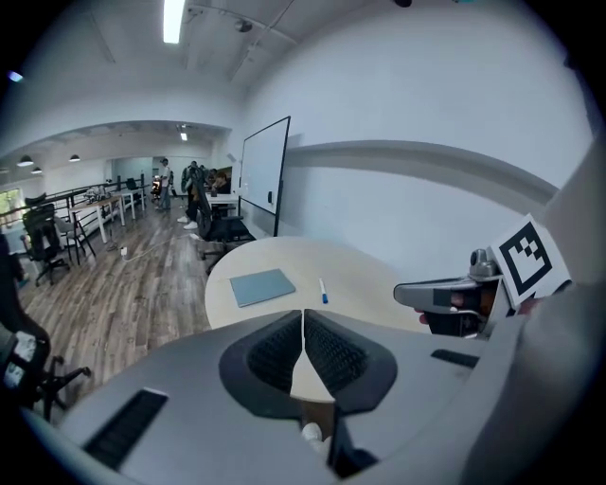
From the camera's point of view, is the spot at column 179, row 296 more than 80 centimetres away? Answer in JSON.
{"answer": true}

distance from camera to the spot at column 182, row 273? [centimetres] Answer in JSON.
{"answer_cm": 154.5}

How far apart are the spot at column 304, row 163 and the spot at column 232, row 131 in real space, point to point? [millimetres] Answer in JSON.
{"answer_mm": 2284}

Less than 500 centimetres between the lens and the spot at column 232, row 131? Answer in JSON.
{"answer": true}

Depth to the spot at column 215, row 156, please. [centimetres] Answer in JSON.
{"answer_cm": 392.7}

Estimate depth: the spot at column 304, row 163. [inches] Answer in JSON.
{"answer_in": 56.7}

